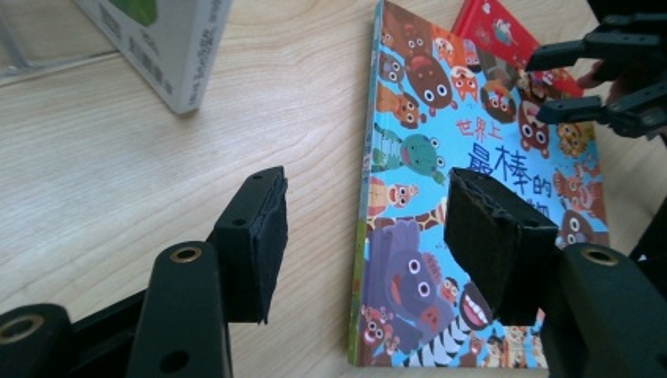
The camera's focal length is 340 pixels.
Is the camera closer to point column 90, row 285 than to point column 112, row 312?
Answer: no
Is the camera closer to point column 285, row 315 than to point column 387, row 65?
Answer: yes
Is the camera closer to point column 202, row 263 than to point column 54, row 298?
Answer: yes
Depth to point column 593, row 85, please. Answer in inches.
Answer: 12.6 in, roughly.
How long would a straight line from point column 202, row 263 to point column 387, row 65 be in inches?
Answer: Looks like 8.6 in.
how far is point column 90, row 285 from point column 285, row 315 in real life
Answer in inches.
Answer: roughly 3.8 in
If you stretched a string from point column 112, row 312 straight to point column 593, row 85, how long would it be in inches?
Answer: About 15.9 in, straight-line.
